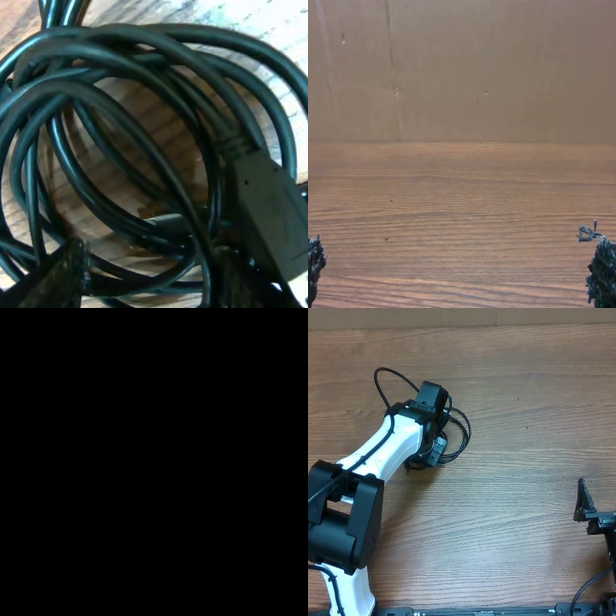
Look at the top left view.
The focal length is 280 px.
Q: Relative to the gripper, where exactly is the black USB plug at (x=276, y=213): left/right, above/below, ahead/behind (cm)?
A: Right 3.3 centimeters; up 2.8 centimeters; back 1.5 centimeters.
